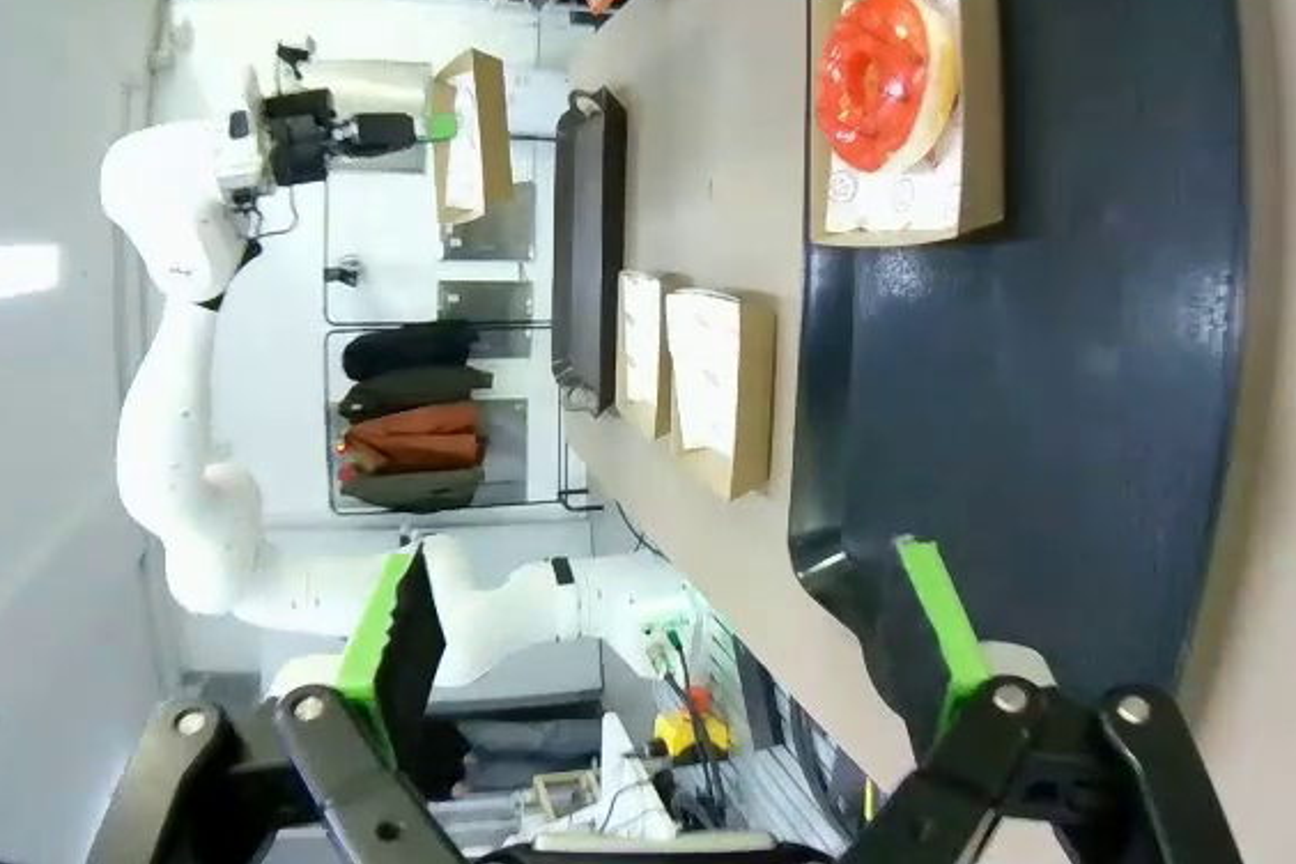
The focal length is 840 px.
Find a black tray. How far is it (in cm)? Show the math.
Location: (580, 152)
Endpoints: (583, 407), (592, 95)
Span in pixels = sqrt((592 - 583)^2 + (407 - 95)^2) = 312 px
Actual span: about 40.7 cm
Distance from the camera = focal length * actual span / span in pixels = 840 * 40.7 / 312 = 109.6 cm
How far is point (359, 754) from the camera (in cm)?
10.0
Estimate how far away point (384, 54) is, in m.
4.045
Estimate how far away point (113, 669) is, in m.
3.036
